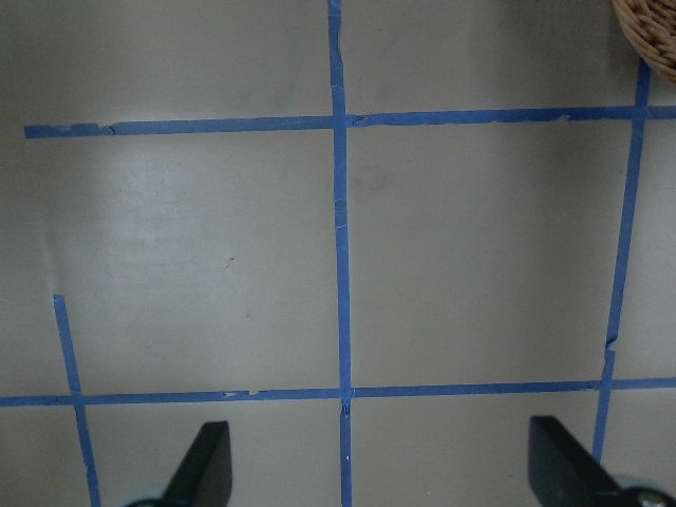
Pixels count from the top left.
What's farther from the viewpoint: the surface at (486, 377) or the surface at (544, 70)?
The surface at (486, 377).
Check whether the distance from the camera to the surface at (367, 116) exceeds 20 cm.
Yes.
Range to the surface at (67, 38)?
36.7 cm.
Measure how far the surface at (206, 71) and the surface at (67, 38) are from each other.
10.6 cm.
Can you tell if the surface at (487, 108) is more than 90 cm away from the camera?
No.
